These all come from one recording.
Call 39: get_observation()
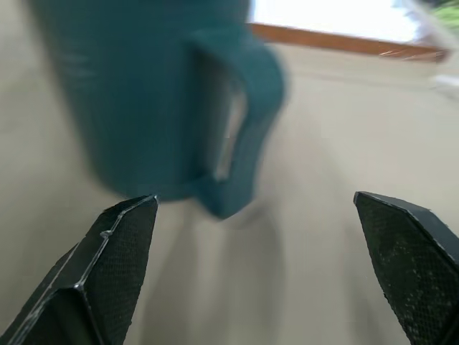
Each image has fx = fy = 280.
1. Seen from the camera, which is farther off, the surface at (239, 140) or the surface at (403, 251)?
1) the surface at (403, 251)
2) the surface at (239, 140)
2) the surface at (239, 140)
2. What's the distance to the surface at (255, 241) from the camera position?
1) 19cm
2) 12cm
2) 12cm
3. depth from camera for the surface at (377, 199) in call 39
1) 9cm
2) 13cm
1) 9cm
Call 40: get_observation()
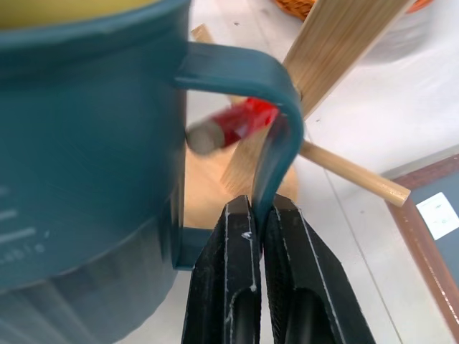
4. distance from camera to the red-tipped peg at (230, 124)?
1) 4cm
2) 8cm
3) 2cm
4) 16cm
2) 8cm
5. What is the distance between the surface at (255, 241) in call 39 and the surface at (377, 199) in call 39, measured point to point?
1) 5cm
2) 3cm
1) 5cm
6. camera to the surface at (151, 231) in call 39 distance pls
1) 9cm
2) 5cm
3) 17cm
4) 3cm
1) 9cm
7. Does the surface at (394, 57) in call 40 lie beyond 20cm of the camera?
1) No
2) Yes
2) Yes
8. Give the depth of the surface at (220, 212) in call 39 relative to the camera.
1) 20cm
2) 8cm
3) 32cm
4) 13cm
4) 13cm
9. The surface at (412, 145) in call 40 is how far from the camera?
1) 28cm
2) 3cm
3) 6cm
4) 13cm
1) 28cm
